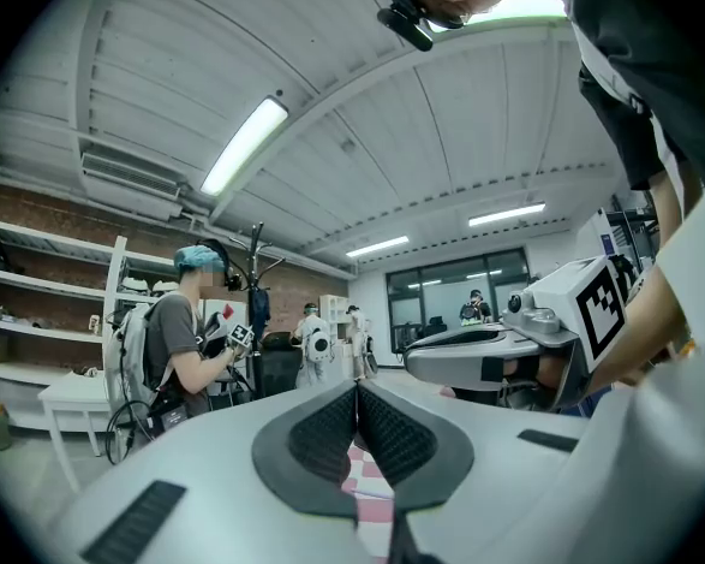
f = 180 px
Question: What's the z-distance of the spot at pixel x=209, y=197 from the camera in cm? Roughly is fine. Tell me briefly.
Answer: The spot at pixel x=209, y=197 appears at a camera distance of 202 cm.

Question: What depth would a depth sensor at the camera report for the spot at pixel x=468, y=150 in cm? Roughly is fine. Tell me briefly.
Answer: Seen from the camera, the spot at pixel x=468, y=150 lies at a depth of 159 cm.

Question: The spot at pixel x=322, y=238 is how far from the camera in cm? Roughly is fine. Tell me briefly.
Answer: The camera sees the spot at pixel x=322, y=238 at a depth of 362 cm.

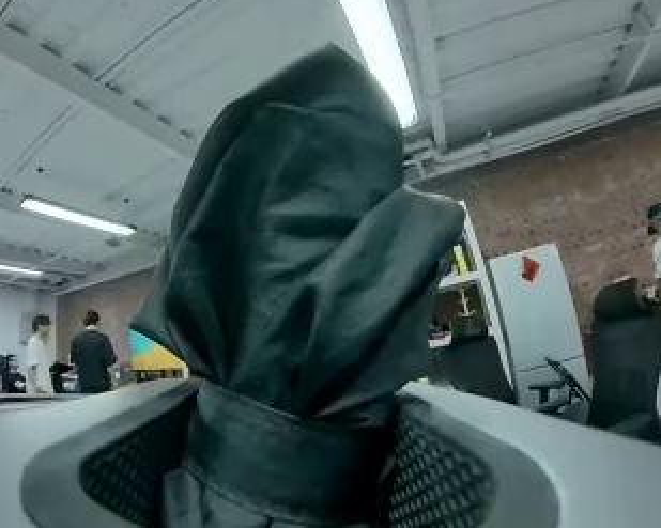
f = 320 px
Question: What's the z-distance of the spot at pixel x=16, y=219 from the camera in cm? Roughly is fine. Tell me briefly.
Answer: The spot at pixel x=16, y=219 appears at a camera distance of 293 cm.

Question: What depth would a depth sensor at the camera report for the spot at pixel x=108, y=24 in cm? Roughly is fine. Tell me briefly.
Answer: Seen from the camera, the spot at pixel x=108, y=24 lies at a depth of 124 cm.

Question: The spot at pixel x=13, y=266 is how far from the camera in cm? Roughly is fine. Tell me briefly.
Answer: The camera sees the spot at pixel x=13, y=266 at a depth of 370 cm.

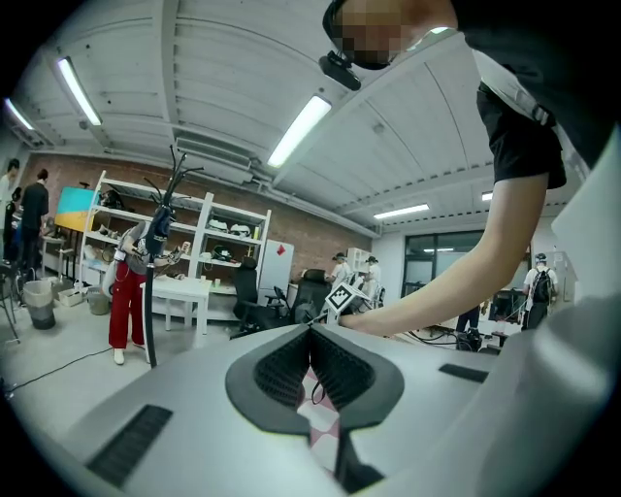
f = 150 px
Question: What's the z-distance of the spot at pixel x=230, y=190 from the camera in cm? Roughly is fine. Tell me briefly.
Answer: The spot at pixel x=230, y=190 appears at a camera distance of 270 cm.

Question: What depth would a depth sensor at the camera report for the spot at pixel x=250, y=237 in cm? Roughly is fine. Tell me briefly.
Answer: Seen from the camera, the spot at pixel x=250, y=237 lies at a depth of 249 cm.

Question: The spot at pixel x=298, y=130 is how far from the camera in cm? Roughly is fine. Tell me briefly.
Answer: The camera sees the spot at pixel x=298, y=130 at a depth of 131 cm.

